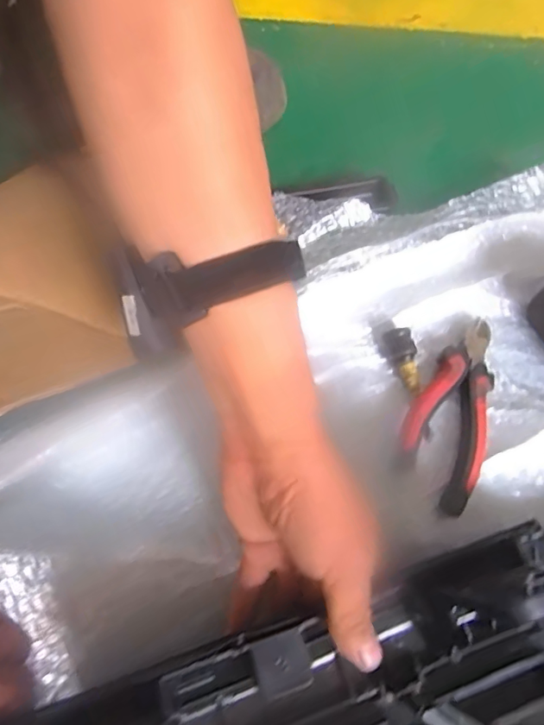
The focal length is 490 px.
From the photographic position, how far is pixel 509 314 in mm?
408

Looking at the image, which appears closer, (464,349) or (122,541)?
(122,541)

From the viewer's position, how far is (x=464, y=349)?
14.98 inches

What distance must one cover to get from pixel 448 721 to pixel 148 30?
362 millimetres

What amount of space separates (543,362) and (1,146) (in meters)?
0.59

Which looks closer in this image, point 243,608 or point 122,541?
point 243,608

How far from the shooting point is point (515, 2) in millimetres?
584

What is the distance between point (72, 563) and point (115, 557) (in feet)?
0.09

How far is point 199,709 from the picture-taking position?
262mm

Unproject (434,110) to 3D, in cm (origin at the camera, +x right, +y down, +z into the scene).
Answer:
(18.6, -28.7, 55.8)

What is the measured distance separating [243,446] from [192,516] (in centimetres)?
11.7

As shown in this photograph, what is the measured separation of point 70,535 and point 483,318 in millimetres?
356

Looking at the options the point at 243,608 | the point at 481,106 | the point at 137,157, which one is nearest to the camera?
the point at 137,157

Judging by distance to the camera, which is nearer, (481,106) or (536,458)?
(536,458)

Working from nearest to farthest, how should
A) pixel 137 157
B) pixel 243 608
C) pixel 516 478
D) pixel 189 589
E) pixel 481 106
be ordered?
pixel 137 157 → pixel 243 608 → pixel 189 589 → pixel 516 478 → pixel 481 106

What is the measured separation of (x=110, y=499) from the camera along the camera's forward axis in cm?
34.0

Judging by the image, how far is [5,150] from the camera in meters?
0.54

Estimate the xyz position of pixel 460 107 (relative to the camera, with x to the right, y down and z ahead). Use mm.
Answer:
(210, -284, 545)

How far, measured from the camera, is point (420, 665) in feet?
0.92

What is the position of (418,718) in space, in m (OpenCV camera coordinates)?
(0.078, 0.191, 0.262)

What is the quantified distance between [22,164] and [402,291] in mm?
444

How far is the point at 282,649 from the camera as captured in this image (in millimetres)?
254

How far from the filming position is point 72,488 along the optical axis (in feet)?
1.11
